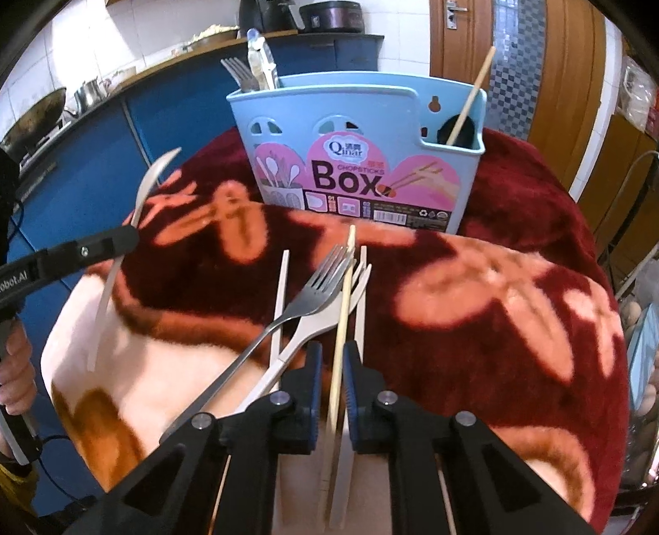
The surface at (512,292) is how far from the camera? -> 14.5 cm
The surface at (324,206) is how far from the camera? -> 21.3 cm
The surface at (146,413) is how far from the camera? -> 11.4 cm
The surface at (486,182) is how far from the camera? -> 23.3 cm
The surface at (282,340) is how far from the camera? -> 14.0 cm
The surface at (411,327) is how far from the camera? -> 14.0 cm
